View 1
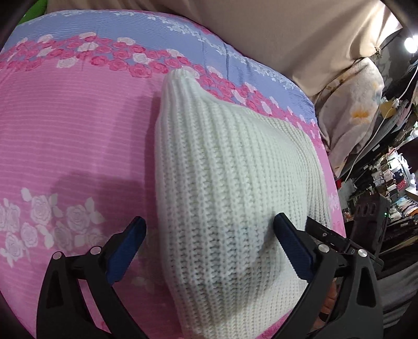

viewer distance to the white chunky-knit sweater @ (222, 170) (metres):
0.105
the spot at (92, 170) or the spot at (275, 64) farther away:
spot at (275, 64)
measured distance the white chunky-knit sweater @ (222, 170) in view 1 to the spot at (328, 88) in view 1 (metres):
0.827
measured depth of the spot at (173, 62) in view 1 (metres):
0.236
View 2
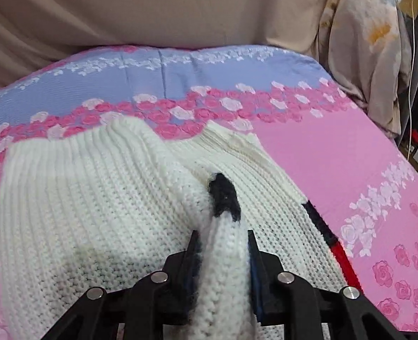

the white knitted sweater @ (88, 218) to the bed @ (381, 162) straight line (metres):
0.476
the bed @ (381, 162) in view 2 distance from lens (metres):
0.335
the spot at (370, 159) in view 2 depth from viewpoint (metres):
0.328
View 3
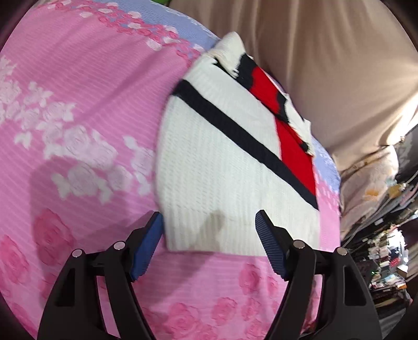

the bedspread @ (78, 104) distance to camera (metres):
0.107
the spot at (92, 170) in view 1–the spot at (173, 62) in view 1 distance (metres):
0.230
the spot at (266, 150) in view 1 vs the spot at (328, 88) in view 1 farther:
spot at (328, 88) in view 1
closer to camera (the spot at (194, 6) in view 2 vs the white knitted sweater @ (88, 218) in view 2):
white knitted sweater @ (88, 218) in view 2
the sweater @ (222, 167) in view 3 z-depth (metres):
0.190
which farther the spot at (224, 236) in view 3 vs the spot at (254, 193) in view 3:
spot at (254, 193) in view 3
